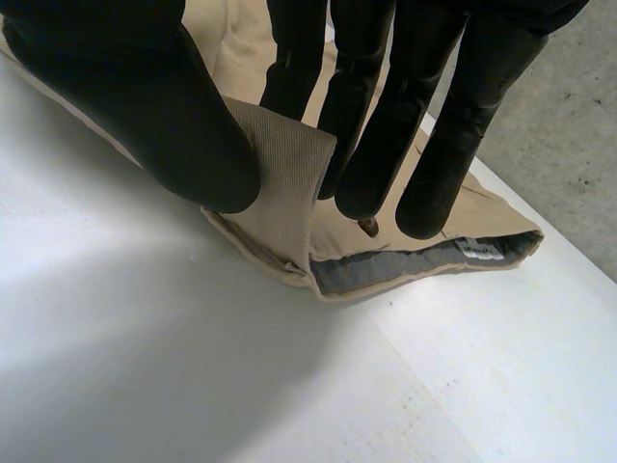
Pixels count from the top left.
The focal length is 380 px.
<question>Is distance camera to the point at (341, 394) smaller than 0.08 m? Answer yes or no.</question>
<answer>no</answer>
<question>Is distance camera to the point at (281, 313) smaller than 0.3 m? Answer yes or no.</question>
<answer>yes</answer>
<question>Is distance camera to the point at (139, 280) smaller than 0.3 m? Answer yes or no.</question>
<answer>yes</answer>
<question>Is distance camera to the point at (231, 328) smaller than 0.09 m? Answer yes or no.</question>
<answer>no</answer>
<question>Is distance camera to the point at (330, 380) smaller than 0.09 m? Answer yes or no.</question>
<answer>no</answer>
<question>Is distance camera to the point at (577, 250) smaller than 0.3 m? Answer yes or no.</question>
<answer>no</answer>
